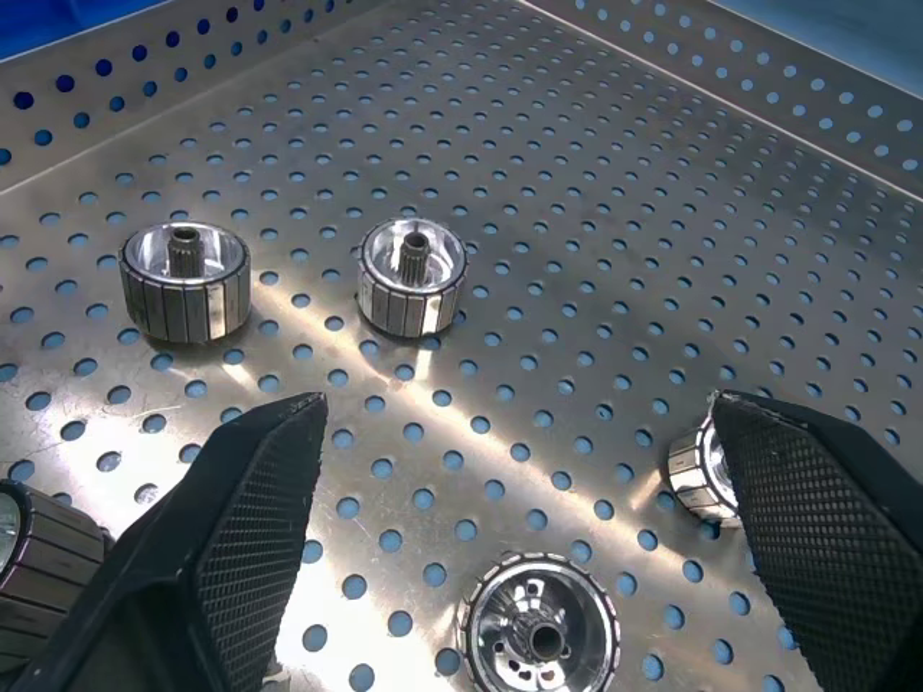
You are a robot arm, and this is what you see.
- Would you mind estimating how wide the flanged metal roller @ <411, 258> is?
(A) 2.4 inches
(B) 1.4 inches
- (B) 1.4 inches
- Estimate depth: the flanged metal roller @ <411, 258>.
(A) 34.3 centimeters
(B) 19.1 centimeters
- (B) 19.1 centimeters
